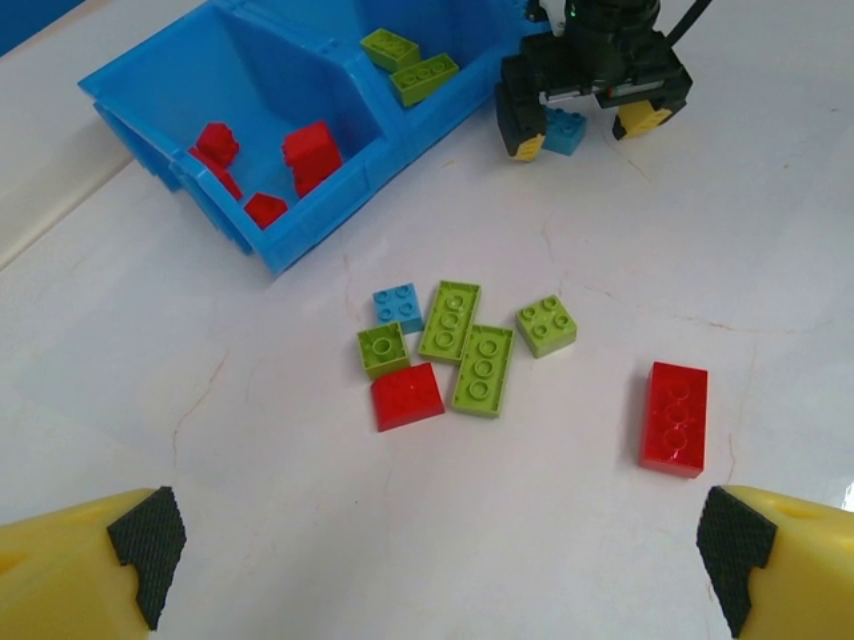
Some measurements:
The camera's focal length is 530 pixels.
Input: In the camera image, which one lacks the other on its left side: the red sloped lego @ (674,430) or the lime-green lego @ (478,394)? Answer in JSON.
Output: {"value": "the lime-green lego"}
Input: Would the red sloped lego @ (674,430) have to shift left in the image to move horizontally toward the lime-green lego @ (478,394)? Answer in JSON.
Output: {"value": "yes"}
